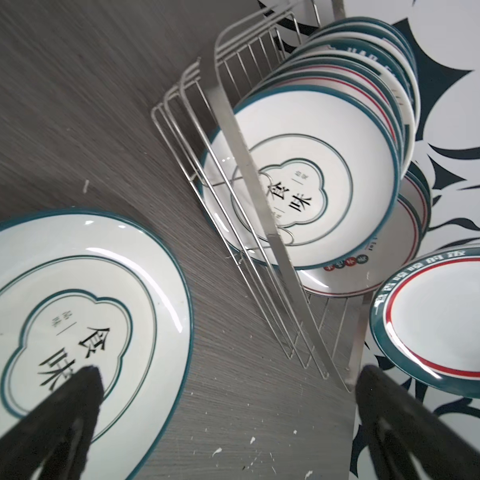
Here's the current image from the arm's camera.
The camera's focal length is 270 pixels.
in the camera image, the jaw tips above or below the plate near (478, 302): below
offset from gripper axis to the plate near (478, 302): 27.8 centimeters to the right, then 11.0 centimeters down
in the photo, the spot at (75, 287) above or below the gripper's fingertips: above
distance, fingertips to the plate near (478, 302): 34.0 centimeters
